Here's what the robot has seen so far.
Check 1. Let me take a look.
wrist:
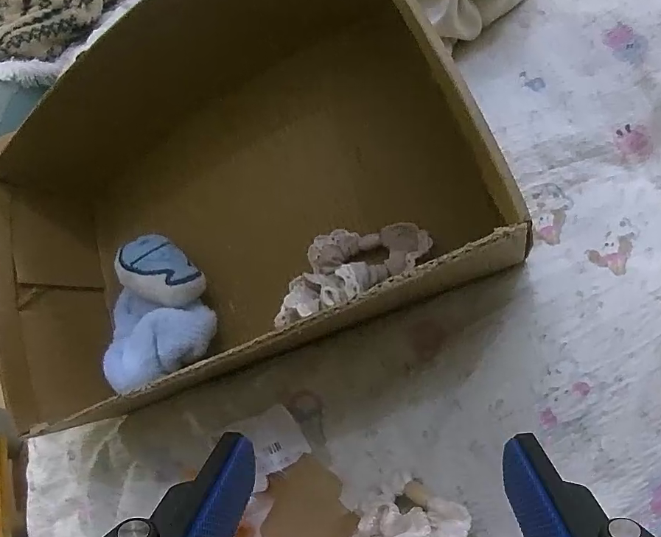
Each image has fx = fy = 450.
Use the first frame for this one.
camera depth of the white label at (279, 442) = 20.3 cm
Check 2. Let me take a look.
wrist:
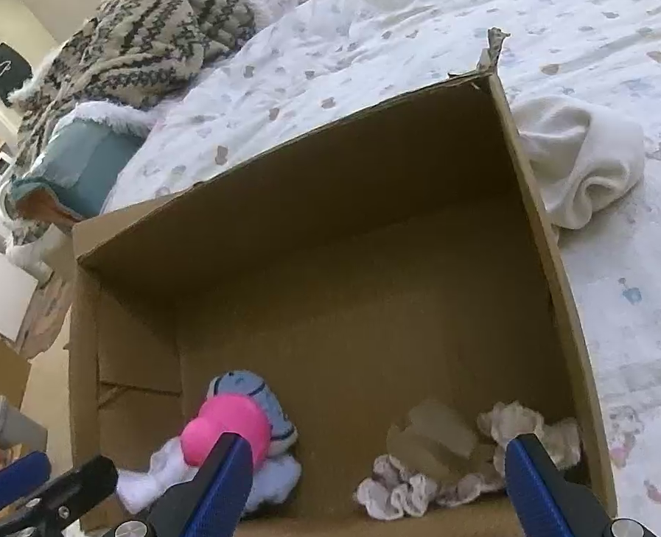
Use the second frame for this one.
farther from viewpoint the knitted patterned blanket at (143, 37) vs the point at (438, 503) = the knitted patterned blanket at (143, 37)
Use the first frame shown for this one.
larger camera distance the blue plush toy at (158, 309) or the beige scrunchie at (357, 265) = the blue plush toy
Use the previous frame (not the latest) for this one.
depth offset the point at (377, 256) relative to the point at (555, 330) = 6.4 cm
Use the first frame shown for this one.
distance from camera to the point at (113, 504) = 24.9 cm
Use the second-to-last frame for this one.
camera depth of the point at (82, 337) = 28.2 cm
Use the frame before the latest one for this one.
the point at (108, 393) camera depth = 28.2 cm
